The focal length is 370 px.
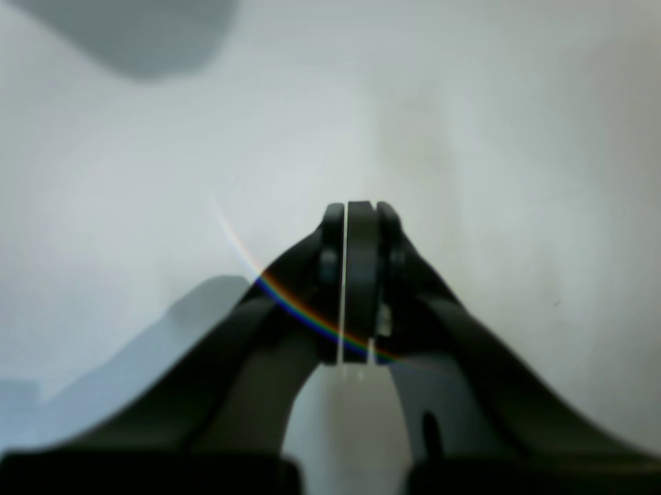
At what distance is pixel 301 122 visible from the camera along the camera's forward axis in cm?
21.7

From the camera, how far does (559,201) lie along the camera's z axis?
0.264 meters

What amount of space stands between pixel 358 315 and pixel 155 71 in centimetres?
17.7

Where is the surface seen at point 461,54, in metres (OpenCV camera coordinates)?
(0.094, -0.138, 0.262)

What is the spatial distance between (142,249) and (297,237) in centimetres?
7.3

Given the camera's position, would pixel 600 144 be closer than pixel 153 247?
No

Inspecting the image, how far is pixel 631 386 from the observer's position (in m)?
0.252

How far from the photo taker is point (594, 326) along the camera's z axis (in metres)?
0.252

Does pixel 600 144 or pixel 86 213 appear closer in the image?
pixel 86 213

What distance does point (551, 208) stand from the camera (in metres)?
0.260

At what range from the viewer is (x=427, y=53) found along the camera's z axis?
0.253 m

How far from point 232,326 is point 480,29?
297 millimetres

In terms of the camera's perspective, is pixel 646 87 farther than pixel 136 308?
Yes

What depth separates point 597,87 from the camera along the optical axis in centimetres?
30.0

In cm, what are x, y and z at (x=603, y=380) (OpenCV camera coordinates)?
(19.3, 9.4, 24.6)

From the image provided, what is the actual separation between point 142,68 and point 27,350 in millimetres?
141

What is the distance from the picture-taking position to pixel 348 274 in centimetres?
9.4
